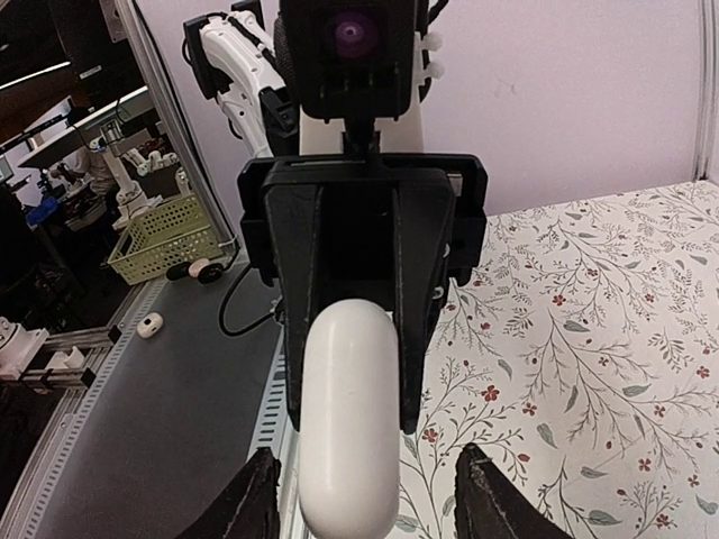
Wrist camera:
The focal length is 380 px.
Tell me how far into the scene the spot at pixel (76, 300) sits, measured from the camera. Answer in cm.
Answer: 272.2
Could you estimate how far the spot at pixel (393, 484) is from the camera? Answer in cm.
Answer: 7.7
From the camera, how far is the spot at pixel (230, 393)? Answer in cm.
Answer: 46.3
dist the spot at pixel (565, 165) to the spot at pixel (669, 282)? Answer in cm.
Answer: 31.5
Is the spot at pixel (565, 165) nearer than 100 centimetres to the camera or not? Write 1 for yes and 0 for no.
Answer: 1
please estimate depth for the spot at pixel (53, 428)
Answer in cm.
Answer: 47.3
